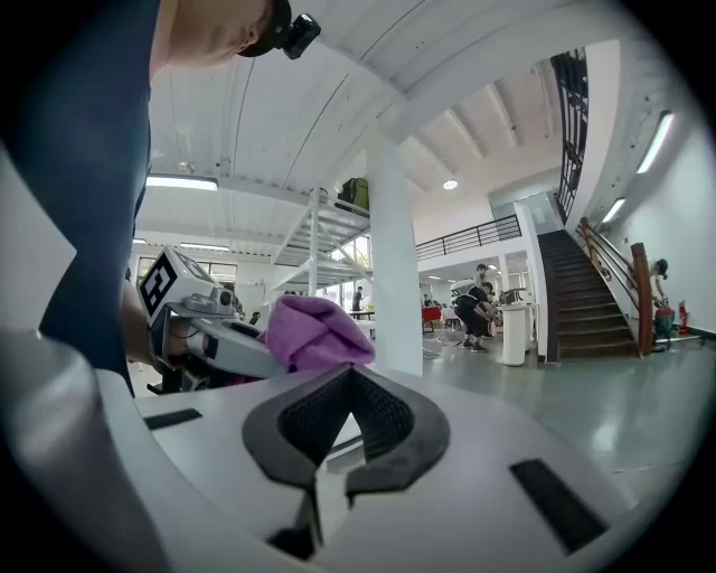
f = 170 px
closer one (the cloth seen at (314, 332), the spot at (308, 129)) = the cloth seen at (314, 332)
straight-line distance the cloth seen at (314, 332) to the spot at (488, 246) = 6.8 m
the spot at (369, 130) depth estimate = 1.3 m
estimated depth of the spot at (478, 235) = 5.2 m
viewer distance to the spot at (308, 128) = 1.3 m
the spot at (486, 363) depth value = 1.8 m
camera depth of the spot at (488, 246) = 5.0 m
real distance the spot at (369, 130) to the spot at (308, 128) = 0.6 m
